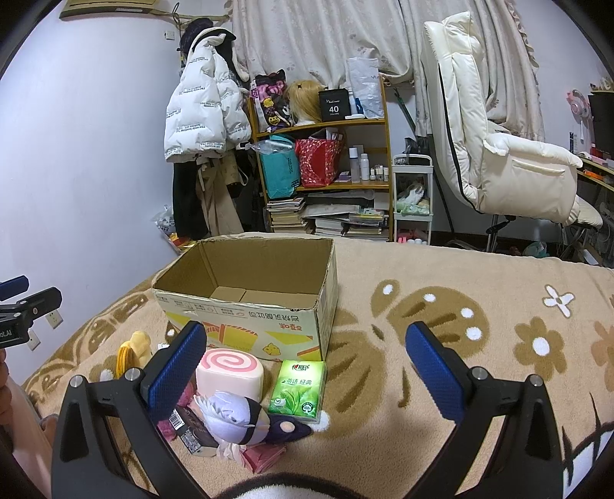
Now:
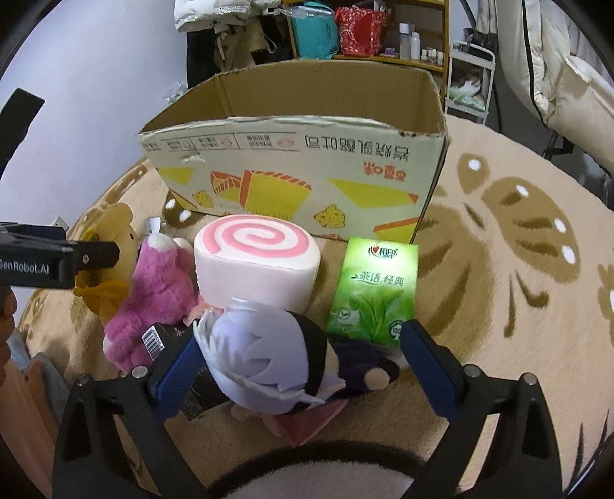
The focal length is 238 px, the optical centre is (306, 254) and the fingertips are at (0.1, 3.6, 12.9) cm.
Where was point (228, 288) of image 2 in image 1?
[214, 386]
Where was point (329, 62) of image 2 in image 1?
[273, 234]
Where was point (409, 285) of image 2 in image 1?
[315, 384]
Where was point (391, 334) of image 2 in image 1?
[303, 410]
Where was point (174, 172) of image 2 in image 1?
[177, 316]
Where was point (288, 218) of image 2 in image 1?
[248, 350]
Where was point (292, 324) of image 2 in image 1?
[243, 399]
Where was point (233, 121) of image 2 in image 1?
[213, 300]
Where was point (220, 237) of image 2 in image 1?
[209, 360]
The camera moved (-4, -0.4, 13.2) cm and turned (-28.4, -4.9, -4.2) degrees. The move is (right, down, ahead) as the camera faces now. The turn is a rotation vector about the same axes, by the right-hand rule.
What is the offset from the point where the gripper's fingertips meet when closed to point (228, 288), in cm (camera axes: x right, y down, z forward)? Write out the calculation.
In image 1: (214, 386)
Lens distortion: too large to triangulate
Estimated depth ≈ 14.0 cm
Right of the camera ≈ -4.8 cm
Down from the camera ≈ 2.1 cm
Offset = (right, down, depth) − fingertips = (-4.8, 2.1, 14.0) − (0.1, 3.6, 12.9) = (-4.9, -1.5, 1.1) cm
Between the fingers? maybe
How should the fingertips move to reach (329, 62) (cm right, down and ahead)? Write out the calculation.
In image 1: (273, 234)
Lens distortion: too large to triangulate
Estimated depth ≈ 17.8 cm
Right of the camera ≈ 2.3 cm
Down from the camera ≈ -19.2 cm
Offset = (right, down, depth) − fingertips = (2.3, -19.2, 17.8) − (0.1, 3.6, 12.9) = (2.2, -22.8, 4.9) cm
Between the fingers? no
